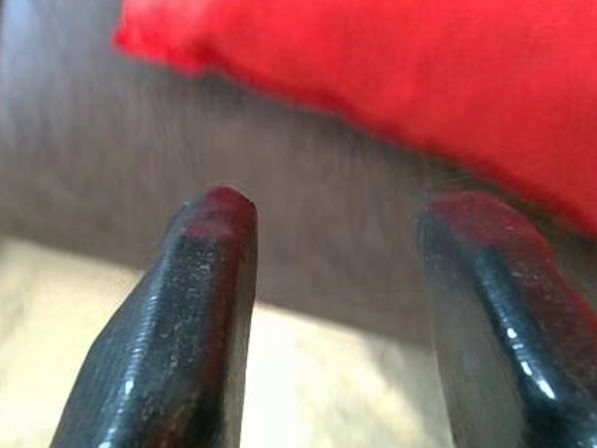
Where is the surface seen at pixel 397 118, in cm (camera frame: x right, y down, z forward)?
(3.2, -3.4, 18.4)

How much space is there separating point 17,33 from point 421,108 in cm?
23.4

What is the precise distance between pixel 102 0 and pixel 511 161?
0.213 m

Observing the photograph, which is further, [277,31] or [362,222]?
[362,222]

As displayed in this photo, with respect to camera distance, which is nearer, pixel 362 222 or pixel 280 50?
pixel 280 50

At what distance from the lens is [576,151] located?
0.159m

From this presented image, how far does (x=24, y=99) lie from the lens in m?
0.299

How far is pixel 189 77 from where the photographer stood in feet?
0.867

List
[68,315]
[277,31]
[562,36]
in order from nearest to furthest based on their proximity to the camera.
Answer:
1. [562,36]
2. [277,31]
3. [68,315]

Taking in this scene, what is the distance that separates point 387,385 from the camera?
650mm

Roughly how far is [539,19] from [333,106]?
0.247 feet

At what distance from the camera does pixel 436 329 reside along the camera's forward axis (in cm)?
9.2

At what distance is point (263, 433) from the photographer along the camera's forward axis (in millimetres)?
670

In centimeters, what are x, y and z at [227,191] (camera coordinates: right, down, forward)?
(-1.2, -0.5, 9.5)

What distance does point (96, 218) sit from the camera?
0.317 m

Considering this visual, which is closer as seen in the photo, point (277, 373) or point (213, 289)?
point (213, 289)

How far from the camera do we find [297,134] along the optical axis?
0.830 feet

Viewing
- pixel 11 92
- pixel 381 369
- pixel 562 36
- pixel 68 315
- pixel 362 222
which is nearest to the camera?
pixel 562 36

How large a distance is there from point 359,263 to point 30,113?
18.9 centimetres

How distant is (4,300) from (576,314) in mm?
857

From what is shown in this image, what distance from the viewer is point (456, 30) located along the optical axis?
0.154m

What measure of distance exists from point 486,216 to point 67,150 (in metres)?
0.265

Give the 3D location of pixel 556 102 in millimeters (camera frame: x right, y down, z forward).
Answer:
(70, -33, 153)
